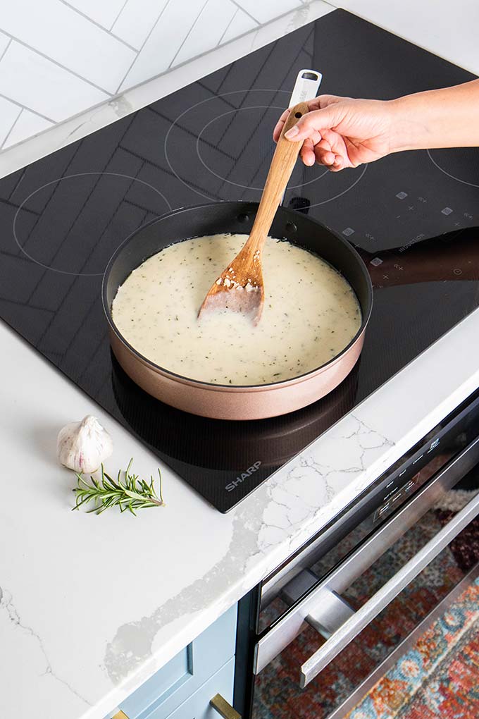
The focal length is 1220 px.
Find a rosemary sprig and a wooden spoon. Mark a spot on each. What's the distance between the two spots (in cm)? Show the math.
Rosemary sprig: at (117, 492), depth: about 112.3 cm
Wooden spoon: at (248, 259), depth: about 126.7 cm
Difference across the image: about 25.7 cm
Depth difference = 126.7 - 112.3 = 14.4 cm
Total distance = sqrt(difference across the image^2 + depth difference^2) = sqrt(25.7^2 + 14.4^2) = 29.5 cm
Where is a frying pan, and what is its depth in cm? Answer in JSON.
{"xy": [233, 394], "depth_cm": 115.1}
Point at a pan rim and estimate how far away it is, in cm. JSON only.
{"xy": [218, 385], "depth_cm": 113.6}
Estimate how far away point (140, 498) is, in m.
1.13
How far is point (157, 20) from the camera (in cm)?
162.6
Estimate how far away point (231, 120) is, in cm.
160.8
